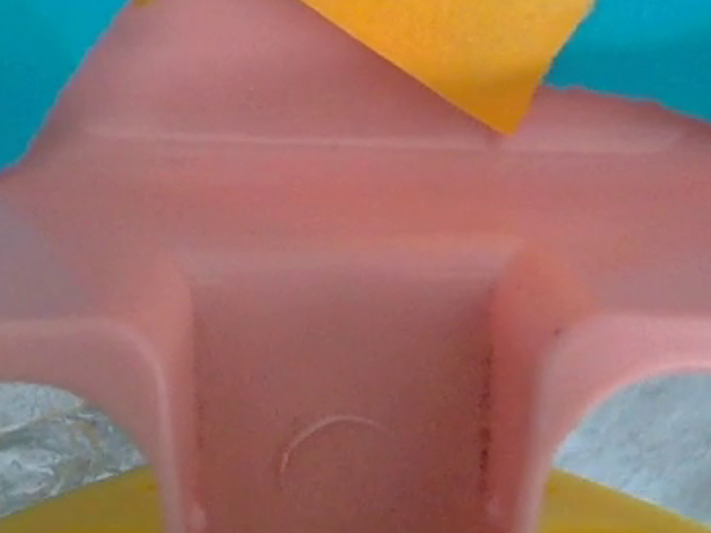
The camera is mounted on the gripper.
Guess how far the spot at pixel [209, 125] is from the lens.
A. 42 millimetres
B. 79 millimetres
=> B
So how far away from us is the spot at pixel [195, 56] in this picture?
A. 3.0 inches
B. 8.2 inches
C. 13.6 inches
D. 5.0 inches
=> A
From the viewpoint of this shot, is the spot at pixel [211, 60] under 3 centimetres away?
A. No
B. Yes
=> A
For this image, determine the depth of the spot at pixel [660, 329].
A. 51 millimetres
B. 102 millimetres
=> A
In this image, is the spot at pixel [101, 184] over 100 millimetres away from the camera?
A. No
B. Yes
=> A
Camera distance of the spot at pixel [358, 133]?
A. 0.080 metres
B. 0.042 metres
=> A
